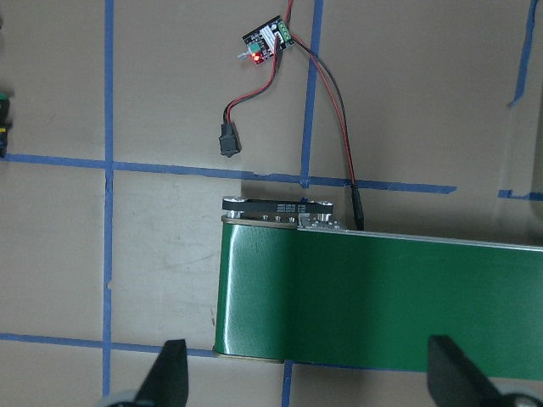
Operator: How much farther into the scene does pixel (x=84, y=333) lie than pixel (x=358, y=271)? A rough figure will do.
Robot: 98 millimeters
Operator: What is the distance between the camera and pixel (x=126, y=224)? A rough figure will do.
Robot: 494 millimeters
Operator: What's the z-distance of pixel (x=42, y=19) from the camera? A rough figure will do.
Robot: 457 millimeters
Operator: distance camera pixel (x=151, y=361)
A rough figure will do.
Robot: 523 millimeters
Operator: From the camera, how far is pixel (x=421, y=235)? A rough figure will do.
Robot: 491 millimeters
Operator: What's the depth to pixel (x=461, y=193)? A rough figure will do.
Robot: 481 millimeters
